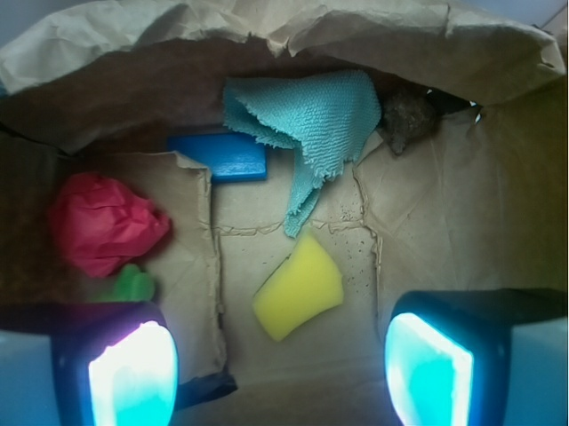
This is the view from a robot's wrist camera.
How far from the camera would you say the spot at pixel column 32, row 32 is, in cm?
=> 8.4
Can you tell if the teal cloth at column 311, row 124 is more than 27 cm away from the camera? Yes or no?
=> no
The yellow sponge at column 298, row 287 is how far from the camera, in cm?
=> 16.3
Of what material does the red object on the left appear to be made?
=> The red object appears to be made of crumpled paper.
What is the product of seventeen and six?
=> The product of seventeen and six is 102.
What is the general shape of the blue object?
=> Rectangular
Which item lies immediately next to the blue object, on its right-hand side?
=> The teal cloth
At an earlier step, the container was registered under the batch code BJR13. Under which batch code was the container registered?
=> BJR13
